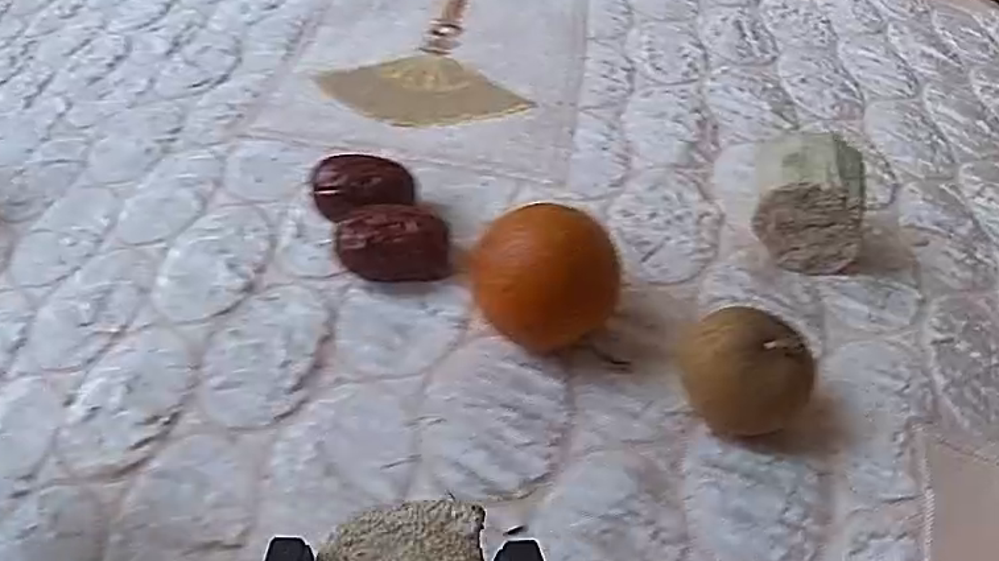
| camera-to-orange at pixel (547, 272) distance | 16 centimeters |
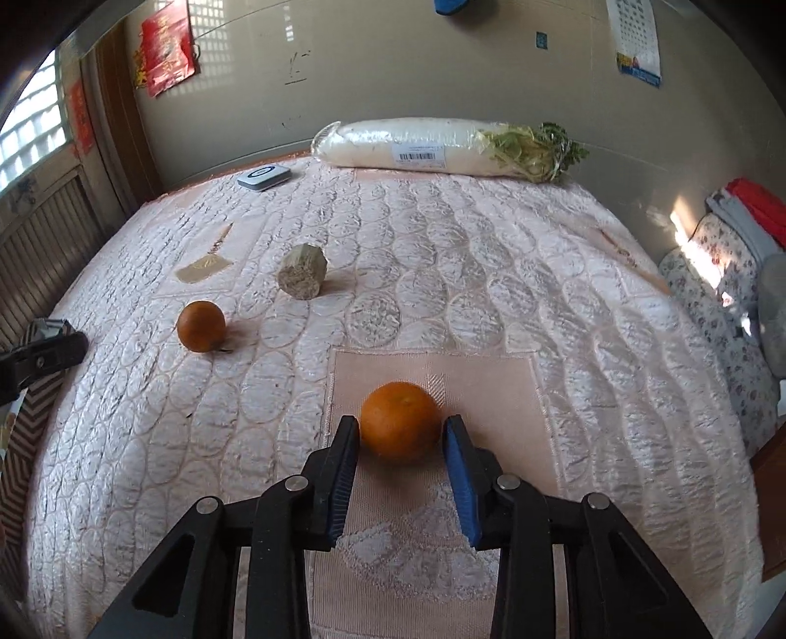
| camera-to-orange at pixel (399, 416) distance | 11 centimeters |
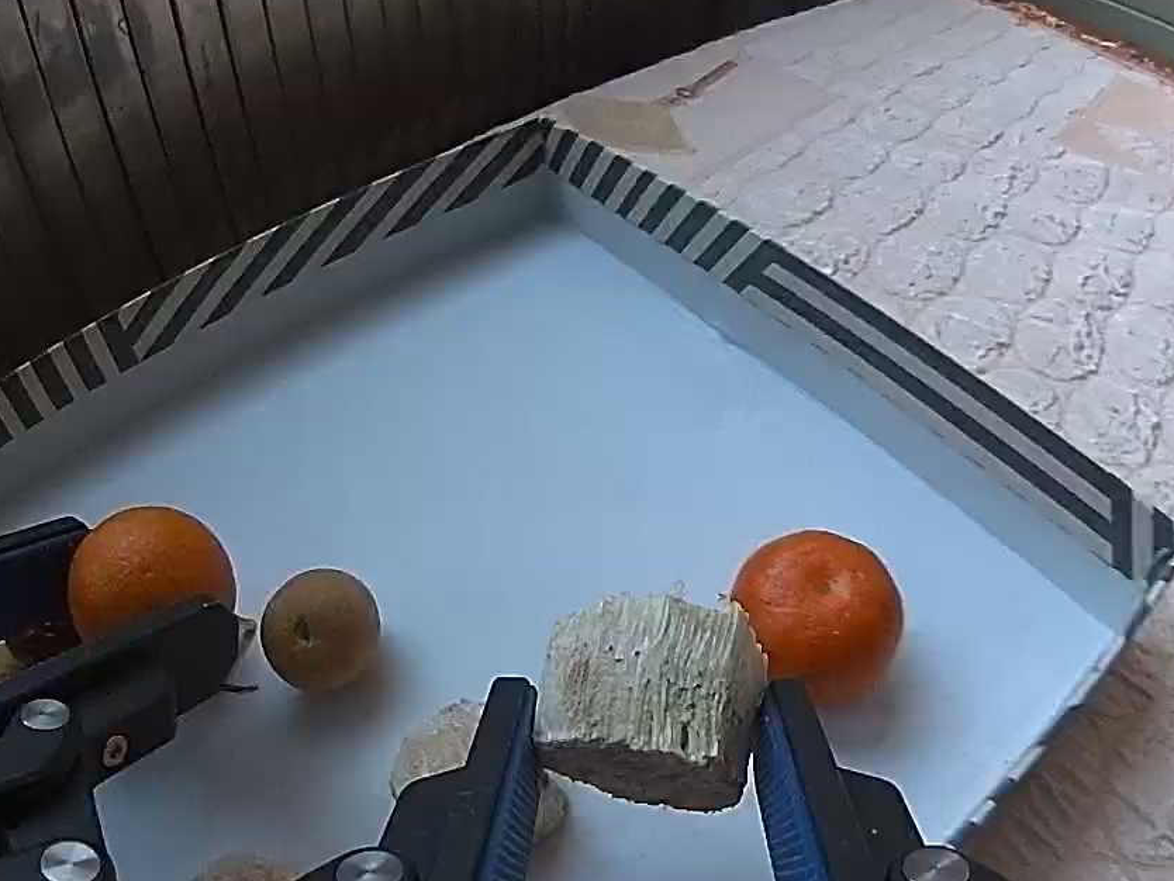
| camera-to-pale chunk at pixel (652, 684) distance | 11 centimeters |
